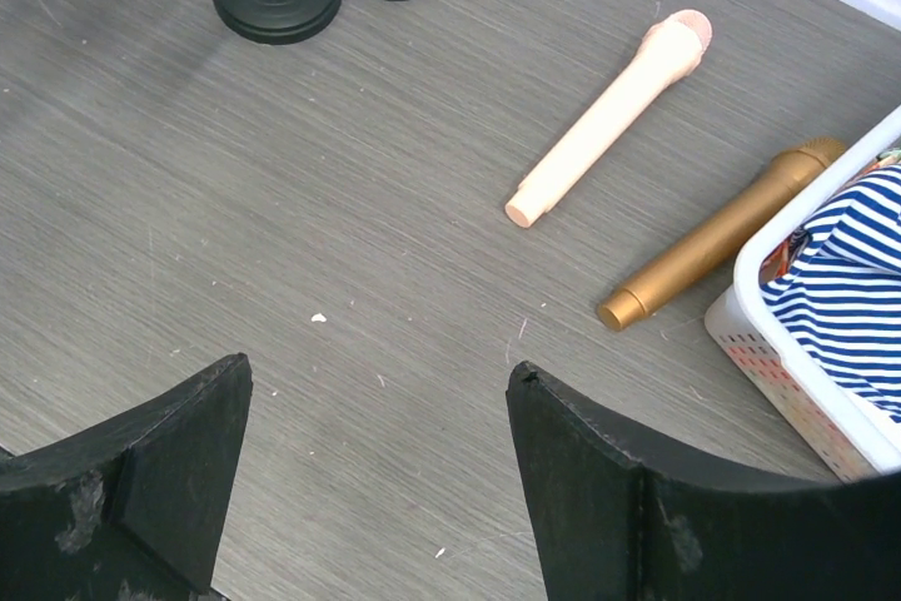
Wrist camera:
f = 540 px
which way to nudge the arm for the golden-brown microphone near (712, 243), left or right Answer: right
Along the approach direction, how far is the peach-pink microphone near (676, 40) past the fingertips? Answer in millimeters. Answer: 354 millimeters
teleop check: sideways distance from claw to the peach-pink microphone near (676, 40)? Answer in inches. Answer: 9.2 inches to the right
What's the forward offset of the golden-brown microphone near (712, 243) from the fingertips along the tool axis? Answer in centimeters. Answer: 21.1 centimeters
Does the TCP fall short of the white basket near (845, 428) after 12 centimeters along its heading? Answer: no
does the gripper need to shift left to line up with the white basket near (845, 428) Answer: no
